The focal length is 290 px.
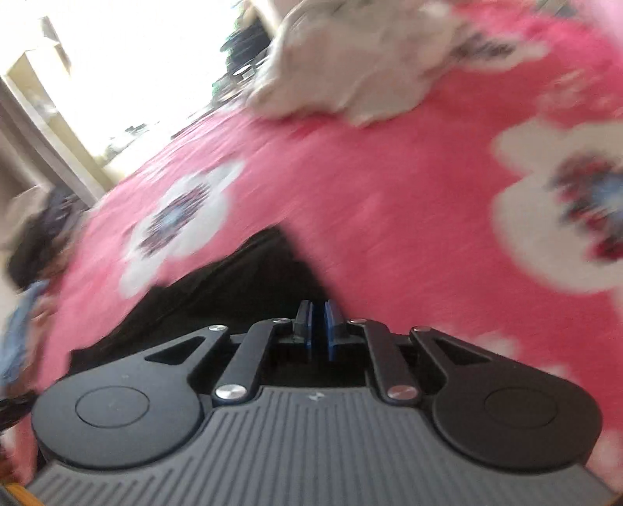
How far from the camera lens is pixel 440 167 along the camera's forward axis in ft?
0.693

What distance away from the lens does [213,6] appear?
159.2 centimetres

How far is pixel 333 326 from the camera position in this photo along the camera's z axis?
99 millimetres

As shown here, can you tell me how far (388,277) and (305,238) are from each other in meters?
0.073

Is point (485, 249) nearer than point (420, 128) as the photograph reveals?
Yes

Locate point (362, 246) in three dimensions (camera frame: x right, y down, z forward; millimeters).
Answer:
(31, 2, 192)

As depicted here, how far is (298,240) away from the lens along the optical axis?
218 millimetres

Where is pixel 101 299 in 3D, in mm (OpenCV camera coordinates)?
(-288, 75, 307)

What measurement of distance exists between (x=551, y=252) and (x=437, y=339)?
11.3 cm

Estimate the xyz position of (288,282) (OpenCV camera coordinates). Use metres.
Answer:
(-0.018, 0.026, 0.188)

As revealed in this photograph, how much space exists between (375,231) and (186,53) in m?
2.555

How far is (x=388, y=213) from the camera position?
0.663 ft

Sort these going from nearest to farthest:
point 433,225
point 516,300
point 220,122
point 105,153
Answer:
point 516,300, point 433,225, point 220,122, point 105,153

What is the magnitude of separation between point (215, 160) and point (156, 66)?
234.8cm

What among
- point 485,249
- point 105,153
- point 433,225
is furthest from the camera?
point 105,153

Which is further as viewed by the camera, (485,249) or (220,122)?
(220,122)

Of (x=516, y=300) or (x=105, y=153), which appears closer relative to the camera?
(x=516, y=300)

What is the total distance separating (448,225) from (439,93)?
209mm

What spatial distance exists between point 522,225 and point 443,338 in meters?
0.119

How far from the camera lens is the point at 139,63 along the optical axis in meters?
1.810

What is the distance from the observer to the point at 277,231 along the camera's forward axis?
9.22 inches

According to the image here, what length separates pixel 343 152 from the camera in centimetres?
28.0

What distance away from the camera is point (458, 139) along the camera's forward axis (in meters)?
0.225
